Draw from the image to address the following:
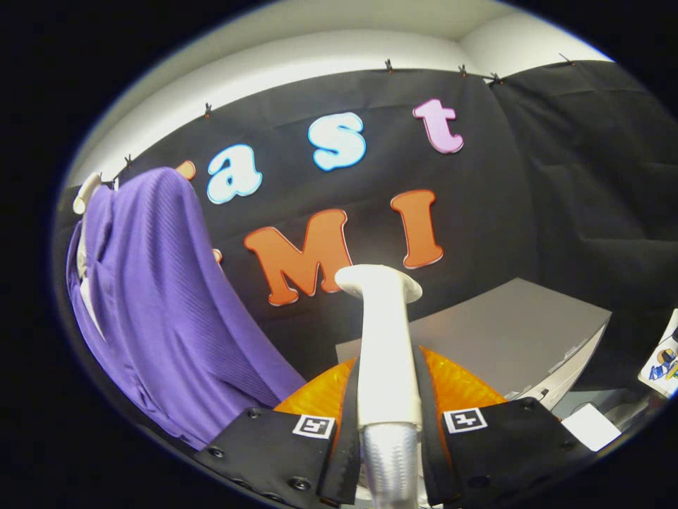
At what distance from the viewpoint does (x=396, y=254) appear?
0.830 meters

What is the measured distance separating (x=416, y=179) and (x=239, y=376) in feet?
2.787

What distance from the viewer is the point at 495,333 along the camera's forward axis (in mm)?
340

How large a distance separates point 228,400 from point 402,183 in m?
0.848

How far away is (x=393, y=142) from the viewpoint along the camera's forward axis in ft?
2.507

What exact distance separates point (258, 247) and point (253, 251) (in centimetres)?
2.9

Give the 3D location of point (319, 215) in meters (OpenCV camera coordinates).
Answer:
(-0.072, -0.156, 0.802)

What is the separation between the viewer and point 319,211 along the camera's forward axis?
80.1 cm

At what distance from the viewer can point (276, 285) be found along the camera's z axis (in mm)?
846

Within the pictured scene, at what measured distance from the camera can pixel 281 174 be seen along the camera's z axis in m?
0.779

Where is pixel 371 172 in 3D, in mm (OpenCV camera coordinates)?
(103, -341, 781)

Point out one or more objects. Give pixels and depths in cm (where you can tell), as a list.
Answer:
- hanging purple ribbed garment (158, 297)
- white plastic steamer wand (383, 339)
- grey table (510, 325): 34.1 cm

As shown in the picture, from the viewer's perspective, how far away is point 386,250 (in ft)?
2.715

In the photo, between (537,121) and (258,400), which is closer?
(258,400)

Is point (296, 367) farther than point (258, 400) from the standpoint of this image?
Yes

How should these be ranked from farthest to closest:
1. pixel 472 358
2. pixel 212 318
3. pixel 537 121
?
pixel 537 121
pixel 472 358
pixel 212 318

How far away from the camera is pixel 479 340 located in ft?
1.122

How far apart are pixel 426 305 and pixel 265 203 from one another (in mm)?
765
